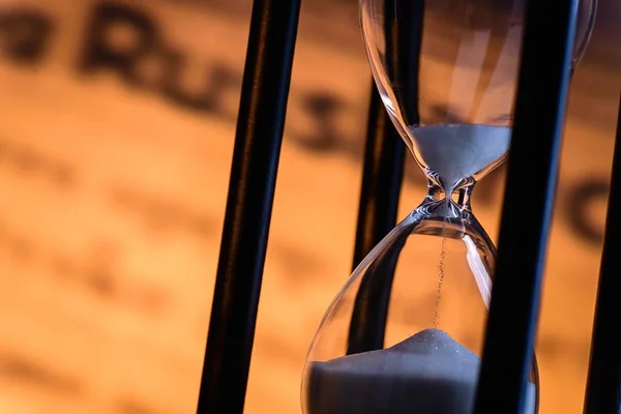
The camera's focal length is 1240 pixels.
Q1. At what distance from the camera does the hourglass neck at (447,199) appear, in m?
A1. Relative to the camera, the hourglass neck at (447,199) sits at a depth of 0.253 m.

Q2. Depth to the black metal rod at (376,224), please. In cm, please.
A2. In this image, the depth of the black metal rod at (376,224) is roughly 28.6 cm.

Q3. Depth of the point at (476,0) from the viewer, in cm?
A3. The point at (476,0) lies at roughly 23.3 cm from the camera.

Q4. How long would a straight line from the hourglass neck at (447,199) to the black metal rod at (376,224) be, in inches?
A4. The segment joining the hourglass neck at (447,199) and the black metal rod at (376,224) has a length of 1.4 in.

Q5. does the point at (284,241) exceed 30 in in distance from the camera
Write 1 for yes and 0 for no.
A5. 0

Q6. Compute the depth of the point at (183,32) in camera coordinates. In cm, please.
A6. Measured from the camera, the point at (183,32) is 34.9 cm away.

